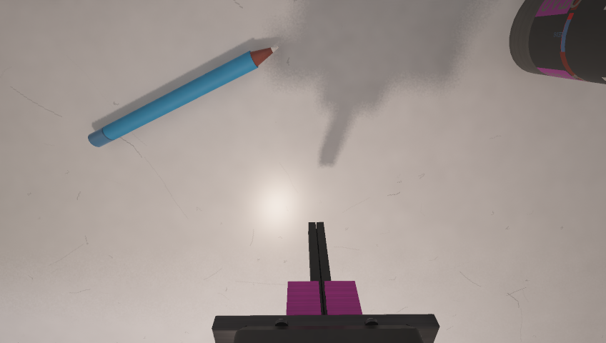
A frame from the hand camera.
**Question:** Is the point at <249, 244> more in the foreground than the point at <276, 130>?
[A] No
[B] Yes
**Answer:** [A] No

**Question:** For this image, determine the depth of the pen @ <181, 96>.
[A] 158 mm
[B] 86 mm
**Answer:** [A] 158 mm

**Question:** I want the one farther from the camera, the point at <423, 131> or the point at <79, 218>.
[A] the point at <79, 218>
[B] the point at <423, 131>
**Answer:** [A] the point at <79, 218>

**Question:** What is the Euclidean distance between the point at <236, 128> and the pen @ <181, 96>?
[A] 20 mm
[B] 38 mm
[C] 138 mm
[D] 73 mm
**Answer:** [B] 38 mm

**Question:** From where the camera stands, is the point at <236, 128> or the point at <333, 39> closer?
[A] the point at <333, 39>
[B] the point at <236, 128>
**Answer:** [A] the point at <333, 39>

